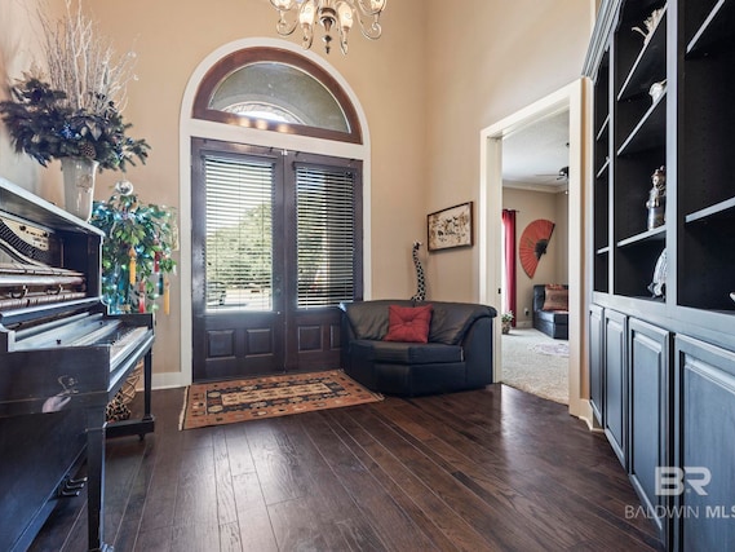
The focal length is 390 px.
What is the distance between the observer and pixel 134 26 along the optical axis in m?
3.81

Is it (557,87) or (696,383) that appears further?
(557,87)

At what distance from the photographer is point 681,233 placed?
52.4 inches

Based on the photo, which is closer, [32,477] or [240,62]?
[32,477]

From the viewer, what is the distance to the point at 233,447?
8.04 feet

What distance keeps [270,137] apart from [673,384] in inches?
163

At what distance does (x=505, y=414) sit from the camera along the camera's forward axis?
302 cm

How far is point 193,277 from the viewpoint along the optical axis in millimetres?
3995

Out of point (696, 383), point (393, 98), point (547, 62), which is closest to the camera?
point (696, 383)

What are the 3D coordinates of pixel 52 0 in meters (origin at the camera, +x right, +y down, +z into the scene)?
(-2.29, -2.00, 2.84)

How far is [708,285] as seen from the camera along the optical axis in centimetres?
133

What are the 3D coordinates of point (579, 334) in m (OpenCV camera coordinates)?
(1.61, 0.44, 2.95)

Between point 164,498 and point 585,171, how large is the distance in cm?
335

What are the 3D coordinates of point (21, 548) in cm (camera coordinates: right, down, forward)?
(-130, 102, 147)

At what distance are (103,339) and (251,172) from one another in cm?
285

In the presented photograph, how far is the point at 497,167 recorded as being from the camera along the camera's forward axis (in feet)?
13.1

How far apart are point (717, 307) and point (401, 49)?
4.84m

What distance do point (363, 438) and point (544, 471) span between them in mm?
1089

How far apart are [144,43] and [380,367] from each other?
3.89 metres

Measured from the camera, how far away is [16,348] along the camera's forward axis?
1238 millimetres

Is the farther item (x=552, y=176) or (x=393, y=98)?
(x=552, y=176)

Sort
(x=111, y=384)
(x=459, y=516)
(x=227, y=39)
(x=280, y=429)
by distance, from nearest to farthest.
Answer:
(x=111, y=384) → (x=459, y=516) → (x=280, y=429) → (x=227, y=39)

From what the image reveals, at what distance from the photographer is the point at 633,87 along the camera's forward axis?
6.83 feet
